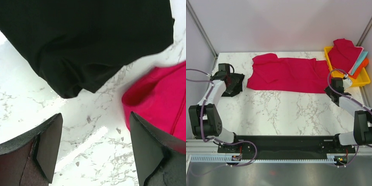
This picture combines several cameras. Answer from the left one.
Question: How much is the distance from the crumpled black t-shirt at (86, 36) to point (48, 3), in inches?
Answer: Around 2.0 inches

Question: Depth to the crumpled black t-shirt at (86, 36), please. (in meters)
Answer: Around 0.194 meters

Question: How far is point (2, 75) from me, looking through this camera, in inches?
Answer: Around 8.2 inches

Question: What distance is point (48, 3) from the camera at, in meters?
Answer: Around 0.179 meters

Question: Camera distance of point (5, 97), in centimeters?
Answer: Around 21.8 centimeters

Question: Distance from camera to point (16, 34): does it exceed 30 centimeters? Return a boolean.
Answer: False

